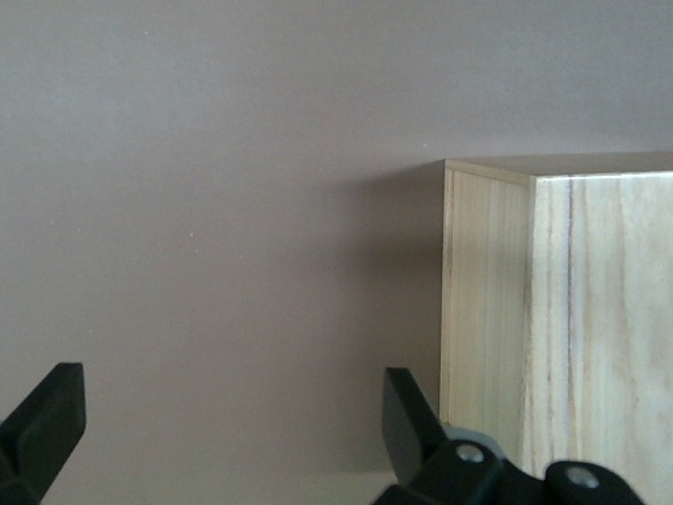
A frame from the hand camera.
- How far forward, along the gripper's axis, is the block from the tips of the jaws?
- approximately 24.9 cm
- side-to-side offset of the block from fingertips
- 25.4 cm right
